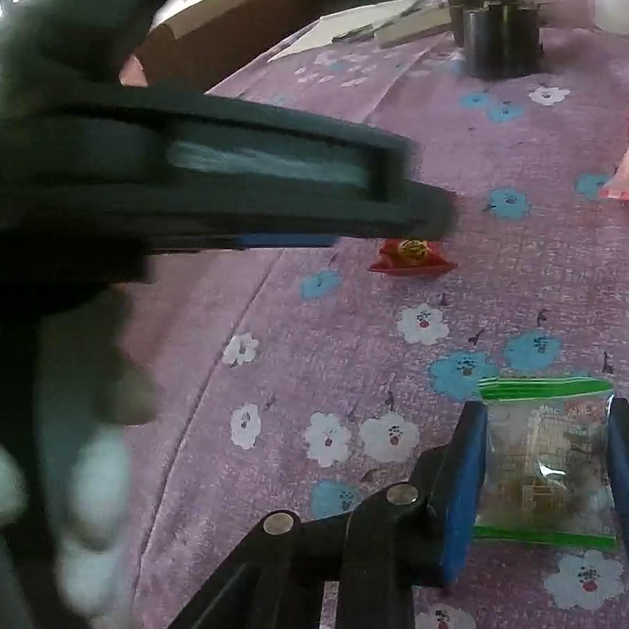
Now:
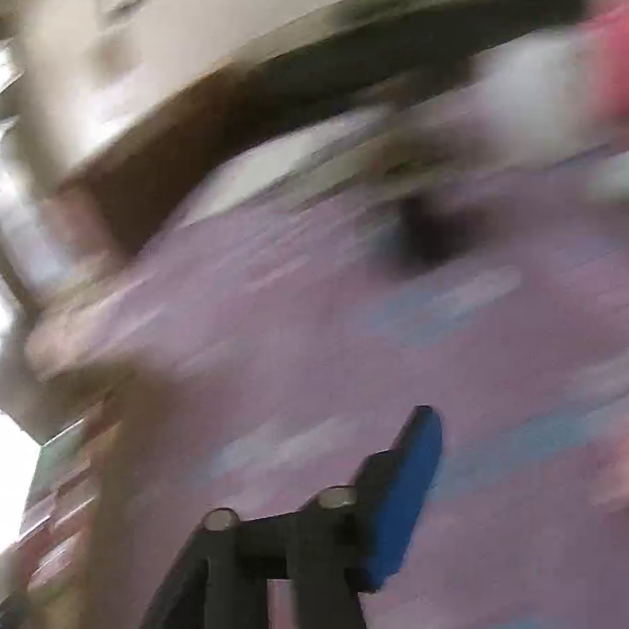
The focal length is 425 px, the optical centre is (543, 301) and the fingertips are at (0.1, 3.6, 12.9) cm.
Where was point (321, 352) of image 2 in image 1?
[406, 119]
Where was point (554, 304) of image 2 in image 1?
out of view
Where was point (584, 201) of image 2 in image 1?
out of view
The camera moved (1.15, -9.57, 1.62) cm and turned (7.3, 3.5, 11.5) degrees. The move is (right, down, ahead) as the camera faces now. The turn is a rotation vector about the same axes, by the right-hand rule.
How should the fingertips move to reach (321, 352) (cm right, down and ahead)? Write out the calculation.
Same point in image 1: (406, 119)
Lens distortion: too large to triangulate
Depth by eye ~ 23.6 cm
Right of the camera ~ -13.8 cm
Down from the camera ~ 3.1 cm
Offset = (right, down, depth) - fingertips = (-13.8, 3.1, 23.6) - (0.1, 3.6, 12.9) = (-13.9, -0.5, 10.7) cm
Between the fingers? no
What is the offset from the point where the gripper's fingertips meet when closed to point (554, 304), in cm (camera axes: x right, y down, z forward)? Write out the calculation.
Same point in image 1: out of view, so can't triangulate
Depth by eye ~ 23.7 cm
Right of the camera = (x - centre x) * depth / focal length = (554 - 543) * 23.7 / 425 = 0.6 cm
Down from the camera = (y - centre y) * depth / focal length = (304 - 301) * 23.7 / 425 = 0.2 cm
Offset = (right, down, depth) - fingertips = (0.6, 0.2, 23.7) - (0.1, 3.6, 12.9) = (0.5, -3.4, 10.8) cm
Between the fingers? no
